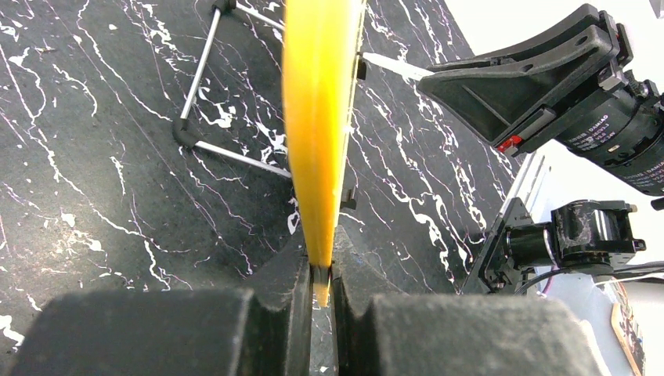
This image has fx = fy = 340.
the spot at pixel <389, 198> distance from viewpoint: 384 mm.
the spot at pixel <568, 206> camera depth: 434 mm.
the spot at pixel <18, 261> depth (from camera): 187 mm.
